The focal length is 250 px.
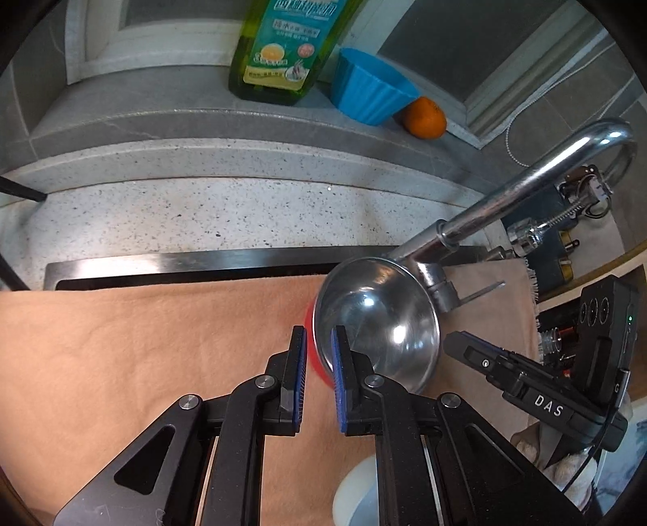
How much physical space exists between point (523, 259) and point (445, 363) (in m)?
0.321

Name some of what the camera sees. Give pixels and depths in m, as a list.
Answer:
- tan cloth [142,344]: 0.142 m
- steel bowl [378,324]: 0.184 m

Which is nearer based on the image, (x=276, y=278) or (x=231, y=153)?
(x=276, y=278)

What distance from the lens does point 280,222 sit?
269mm

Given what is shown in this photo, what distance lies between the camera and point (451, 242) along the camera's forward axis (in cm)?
21.0

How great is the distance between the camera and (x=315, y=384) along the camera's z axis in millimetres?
184

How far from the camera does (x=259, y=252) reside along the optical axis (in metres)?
0.245

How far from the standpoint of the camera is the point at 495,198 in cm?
15.8

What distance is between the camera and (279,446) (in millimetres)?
153

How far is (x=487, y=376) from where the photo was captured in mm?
128

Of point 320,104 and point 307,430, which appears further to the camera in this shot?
point 320,104

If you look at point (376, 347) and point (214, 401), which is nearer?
point (214, 401)

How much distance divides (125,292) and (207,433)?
147mm

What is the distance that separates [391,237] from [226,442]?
31.9 cm

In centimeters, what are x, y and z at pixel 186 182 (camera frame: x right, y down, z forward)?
(-14.9, -9.6, 23.9)

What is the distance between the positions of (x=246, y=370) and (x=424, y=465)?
152mm

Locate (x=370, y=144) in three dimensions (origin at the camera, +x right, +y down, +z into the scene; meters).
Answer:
(0.063, -0.153, 0.276)

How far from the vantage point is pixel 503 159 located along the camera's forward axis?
1.314ft
